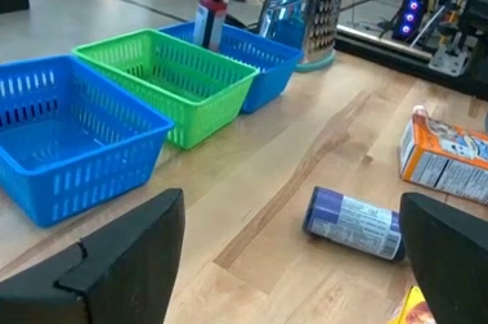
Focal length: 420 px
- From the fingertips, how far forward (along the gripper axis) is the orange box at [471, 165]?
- Moving straight along its axis, the tool tip reaches the level of the orange box at [471, 165] after 30 cm.
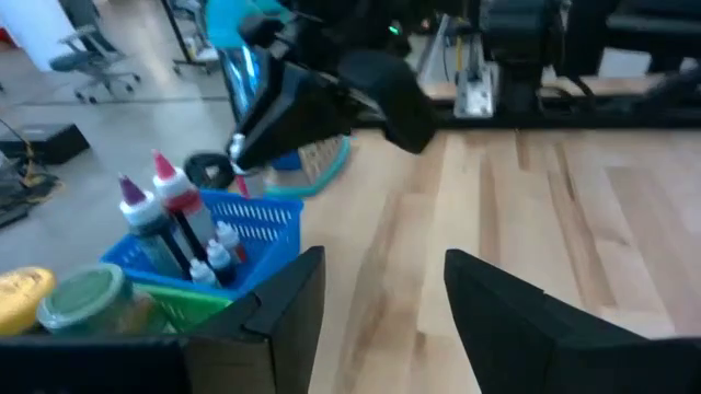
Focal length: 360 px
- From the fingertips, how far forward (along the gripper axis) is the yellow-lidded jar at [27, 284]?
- Moving straight along its axis, the tool tip reaches the level of the yellow-lidded jar at [27, 284] after 9 cm.
